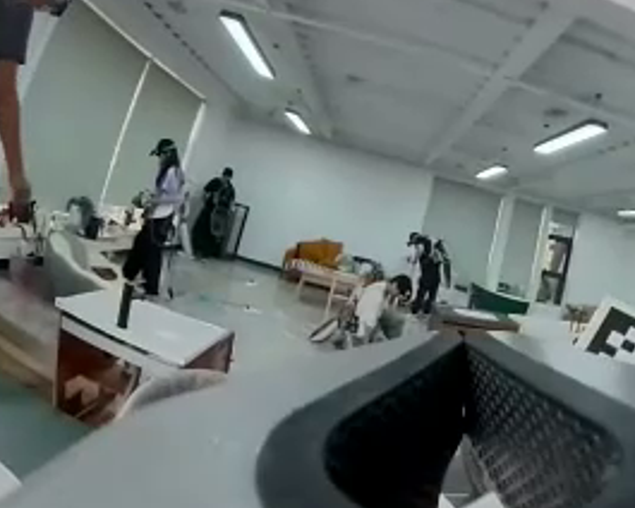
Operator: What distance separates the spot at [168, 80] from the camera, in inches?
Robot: Close to 197.0 inches.
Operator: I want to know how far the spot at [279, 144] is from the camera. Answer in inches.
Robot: The spot at [279, 144] sits about 206.8 inches away.
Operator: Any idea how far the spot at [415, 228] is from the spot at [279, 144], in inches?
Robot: Around 90.8 inches, point to point.
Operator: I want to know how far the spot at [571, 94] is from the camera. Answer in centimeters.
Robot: It's roughly 234.1 centimeters from the lens.
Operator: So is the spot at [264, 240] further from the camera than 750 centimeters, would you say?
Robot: no
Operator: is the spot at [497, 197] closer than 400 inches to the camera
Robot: yes
